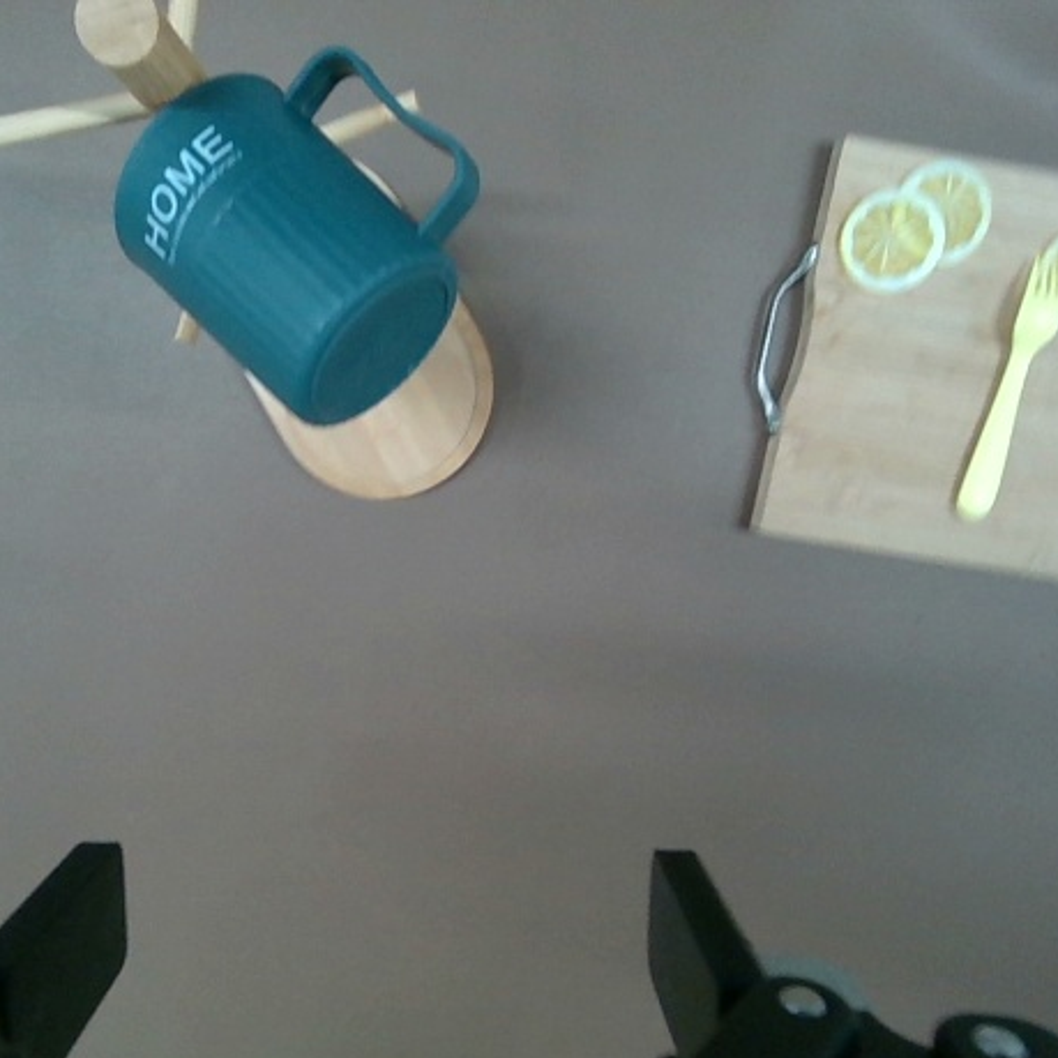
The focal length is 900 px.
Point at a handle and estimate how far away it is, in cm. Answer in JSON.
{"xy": [337, 63], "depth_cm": 30.1}
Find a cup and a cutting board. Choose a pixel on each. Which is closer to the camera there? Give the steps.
Cup: pixel (245, 213), depth ≈ 27.4 cm
Cutting board: pixel (890, 379), depth ≈ 54.7 cm
Depths: 27.4 < 54.7
Closer to the camera: cup
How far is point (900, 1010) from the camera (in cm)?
64.4
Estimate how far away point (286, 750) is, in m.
0.601
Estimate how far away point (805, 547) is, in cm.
58.3
